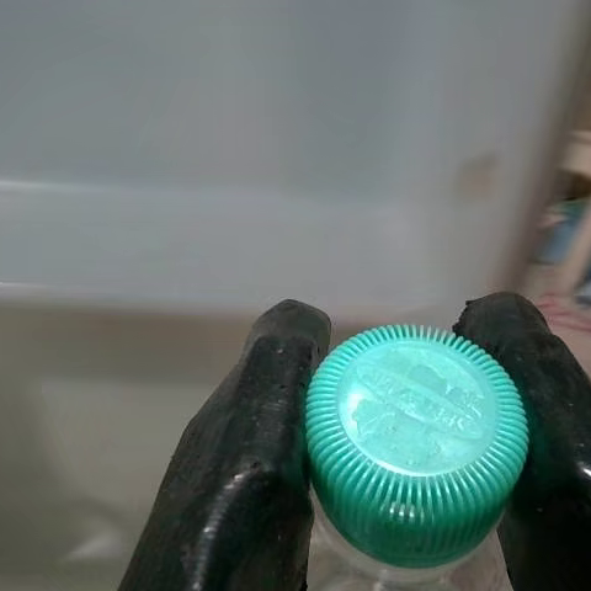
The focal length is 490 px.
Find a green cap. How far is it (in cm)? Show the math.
Location: (415, 419)
Edge pixels: (417, 328), (417, 566)
Apparent span = 566 - 328 = 238 px
Physical span ≈ 3.2 cm
Distance from the camera = focal length · physical span / apparent span = 490 · 3.2 / 238 = 6.6 cm
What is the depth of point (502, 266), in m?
0.164
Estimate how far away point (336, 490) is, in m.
0.062
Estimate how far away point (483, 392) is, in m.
0.068
